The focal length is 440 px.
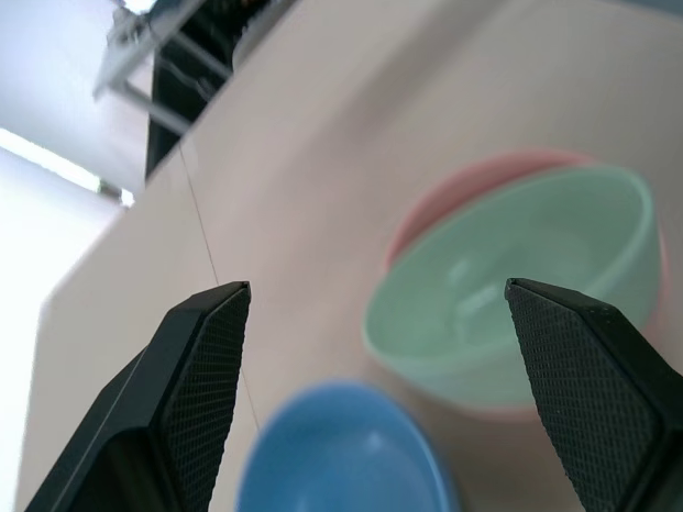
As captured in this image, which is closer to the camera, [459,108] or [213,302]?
[213,302]

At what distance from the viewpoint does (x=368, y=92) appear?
441 mm

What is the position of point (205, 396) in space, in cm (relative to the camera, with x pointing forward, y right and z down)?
(7.1, -2.3, 2.3)

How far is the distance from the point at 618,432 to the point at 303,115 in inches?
19.04

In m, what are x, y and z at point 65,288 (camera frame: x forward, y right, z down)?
(0.750, -0.486, 0.057)

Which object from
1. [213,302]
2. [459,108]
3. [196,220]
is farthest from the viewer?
[196,220]

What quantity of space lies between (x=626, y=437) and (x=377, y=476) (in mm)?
199

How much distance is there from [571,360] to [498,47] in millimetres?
352

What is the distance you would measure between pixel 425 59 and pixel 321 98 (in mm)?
132

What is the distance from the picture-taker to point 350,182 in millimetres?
395

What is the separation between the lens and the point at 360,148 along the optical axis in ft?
1.339

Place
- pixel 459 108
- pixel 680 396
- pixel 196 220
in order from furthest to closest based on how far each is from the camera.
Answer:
pixel 196 220
pixel 459 108
pixel 680 396

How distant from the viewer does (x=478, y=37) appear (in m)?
0.377

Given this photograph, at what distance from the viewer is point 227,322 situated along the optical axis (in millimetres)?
83

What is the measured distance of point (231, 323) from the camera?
0.087 meters

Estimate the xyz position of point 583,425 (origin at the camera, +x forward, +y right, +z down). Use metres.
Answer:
(0.072, 0.040, 0.028)

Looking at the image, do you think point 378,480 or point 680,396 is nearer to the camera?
point 680,396

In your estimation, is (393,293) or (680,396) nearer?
(680,396)

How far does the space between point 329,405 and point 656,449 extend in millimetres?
203

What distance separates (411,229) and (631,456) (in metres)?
0.218

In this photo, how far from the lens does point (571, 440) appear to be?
7.6cm

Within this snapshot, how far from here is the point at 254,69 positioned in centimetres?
65.8

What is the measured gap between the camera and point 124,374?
0.064 meters
